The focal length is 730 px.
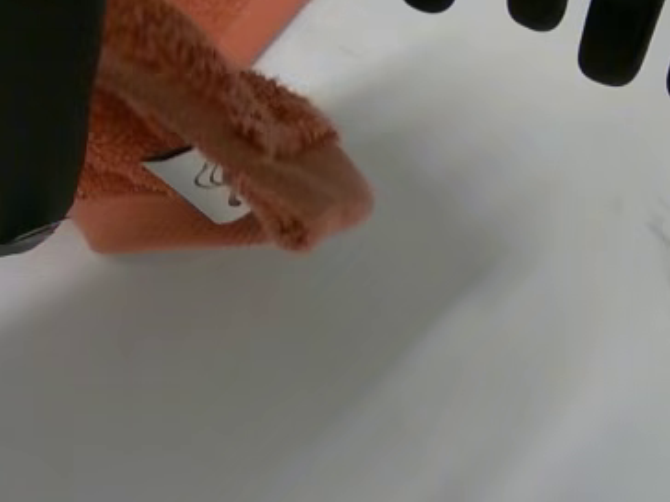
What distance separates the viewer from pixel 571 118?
309mm

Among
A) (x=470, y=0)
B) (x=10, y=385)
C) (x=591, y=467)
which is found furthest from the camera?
(x=470, y=0)

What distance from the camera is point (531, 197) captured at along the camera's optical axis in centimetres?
28.2

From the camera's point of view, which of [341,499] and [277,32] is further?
[277,32]

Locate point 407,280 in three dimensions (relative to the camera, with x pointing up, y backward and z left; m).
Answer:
(-0.010, -0.246, -0.025)

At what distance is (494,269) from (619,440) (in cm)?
7.7

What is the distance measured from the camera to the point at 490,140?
0.934 feet

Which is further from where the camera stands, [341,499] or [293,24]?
[293,24]

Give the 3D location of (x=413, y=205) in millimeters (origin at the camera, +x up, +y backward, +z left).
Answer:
(17, -258, -28)

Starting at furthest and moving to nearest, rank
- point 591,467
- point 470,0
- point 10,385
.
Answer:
point 470,0
point 591,467
point 10,385

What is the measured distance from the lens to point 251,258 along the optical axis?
0.740 ft

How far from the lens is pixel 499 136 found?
0.287 meters

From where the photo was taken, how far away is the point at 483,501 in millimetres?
228

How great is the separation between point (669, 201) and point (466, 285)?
127 mm

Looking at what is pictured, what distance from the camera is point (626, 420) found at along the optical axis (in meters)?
0.262

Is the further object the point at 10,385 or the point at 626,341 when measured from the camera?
the point at 626,341

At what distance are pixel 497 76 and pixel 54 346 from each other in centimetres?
20.0

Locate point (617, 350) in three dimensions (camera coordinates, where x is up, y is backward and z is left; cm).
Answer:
(-3.9, -27.2, -10.9)

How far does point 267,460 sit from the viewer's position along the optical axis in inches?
8.15

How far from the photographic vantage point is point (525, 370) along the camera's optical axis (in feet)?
0.825

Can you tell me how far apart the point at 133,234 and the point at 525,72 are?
189 millimetres

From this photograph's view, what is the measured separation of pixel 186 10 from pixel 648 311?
211mm

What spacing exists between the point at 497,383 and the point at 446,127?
0.099 metres
